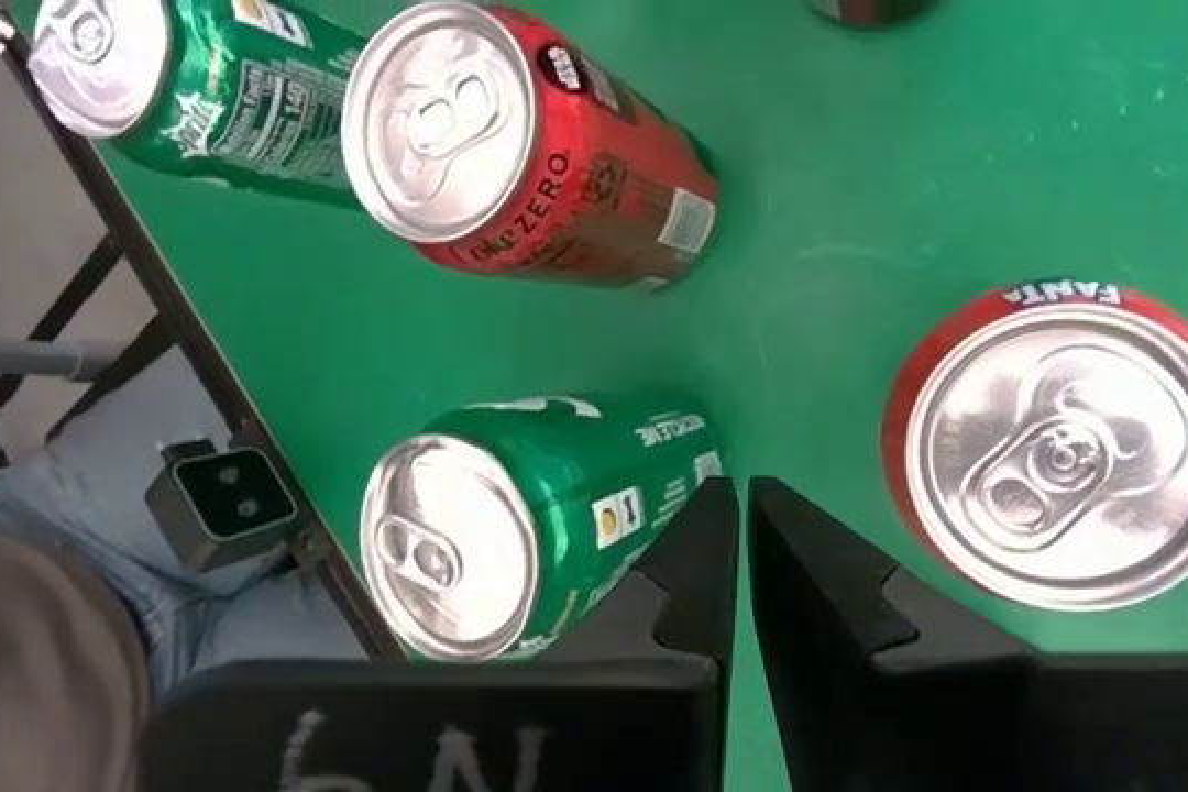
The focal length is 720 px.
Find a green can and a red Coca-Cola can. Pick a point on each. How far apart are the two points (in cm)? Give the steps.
Green can: pixel (524, 498), depth ≈ 16.5 cm
Red Coca-Cola can: pixel (520, 166), depth ≈ 15.7 cm
Offset across the image ≈ 7.4 cm
Depth offset = 16.5 - 15.7 = 0.8 cm
Total distance = √(offset across the image² + depth offset²) = √(7.4² + 0.8²) = 7.4 cm
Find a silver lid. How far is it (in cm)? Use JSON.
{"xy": [441, 111], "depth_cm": 16.4}
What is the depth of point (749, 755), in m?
0.282
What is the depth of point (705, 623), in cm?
6.3
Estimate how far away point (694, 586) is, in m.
0.069
